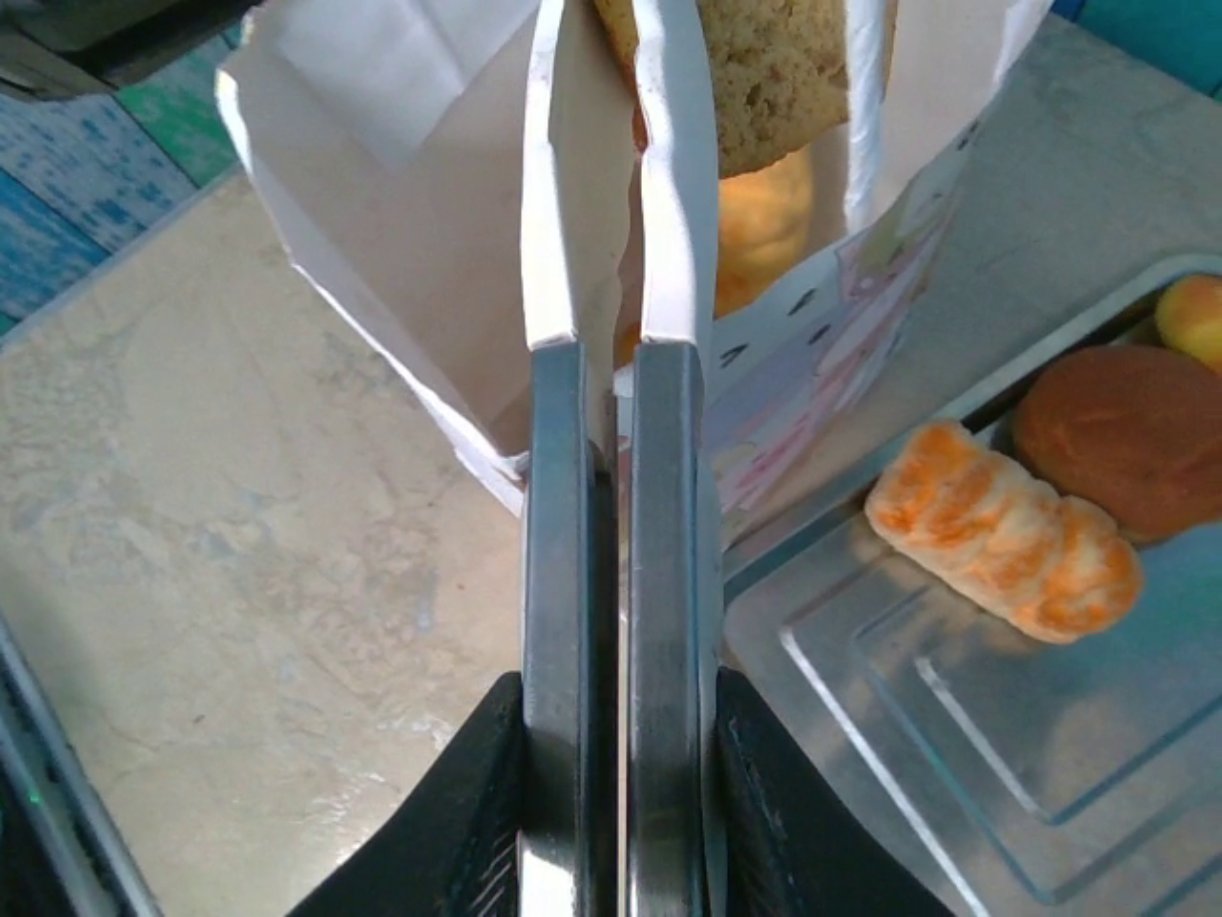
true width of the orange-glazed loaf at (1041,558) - 2.4 inches
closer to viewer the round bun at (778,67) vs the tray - The round bun
